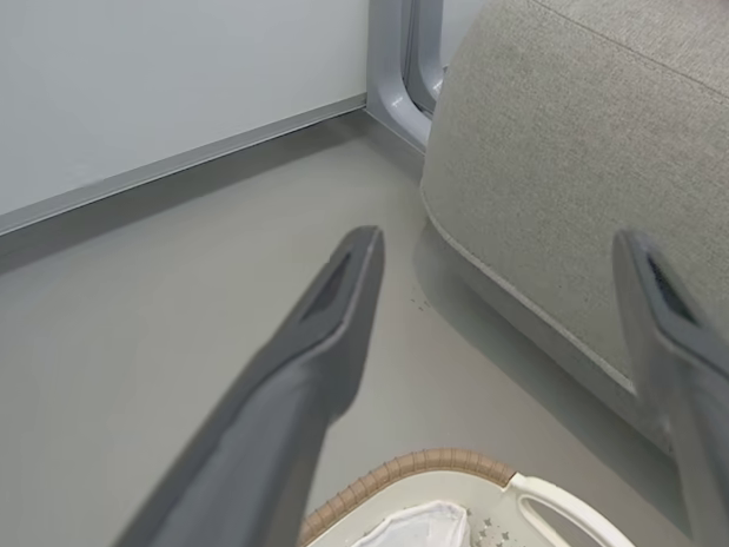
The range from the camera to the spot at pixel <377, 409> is 52.8 cm.
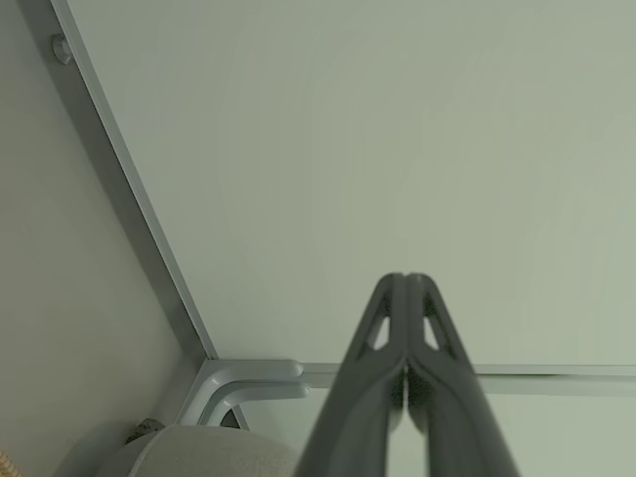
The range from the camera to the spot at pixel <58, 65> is 66.5 cm.
